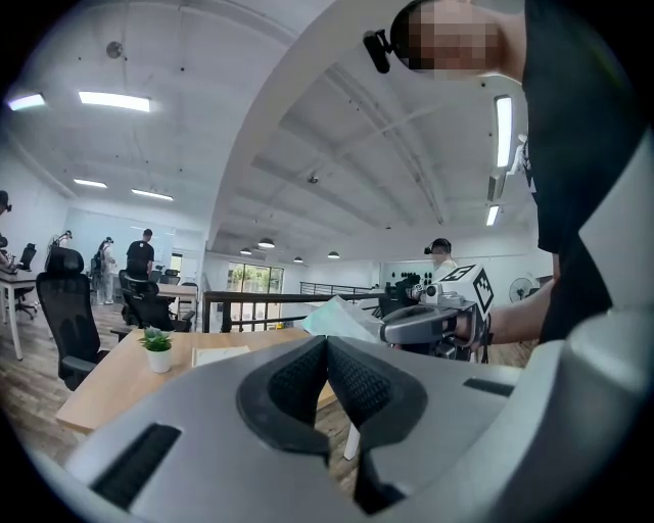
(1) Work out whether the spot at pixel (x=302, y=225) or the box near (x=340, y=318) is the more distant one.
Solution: spot at pixel (x=302, y=225)
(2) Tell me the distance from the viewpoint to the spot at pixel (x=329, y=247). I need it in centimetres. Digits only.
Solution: 690.0
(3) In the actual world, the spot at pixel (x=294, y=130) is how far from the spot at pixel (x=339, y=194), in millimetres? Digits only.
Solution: 2473
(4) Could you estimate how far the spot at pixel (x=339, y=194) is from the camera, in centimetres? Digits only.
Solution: 441.2
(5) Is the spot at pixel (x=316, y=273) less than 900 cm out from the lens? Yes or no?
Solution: Yes.
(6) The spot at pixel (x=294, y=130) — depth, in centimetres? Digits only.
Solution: 213.0
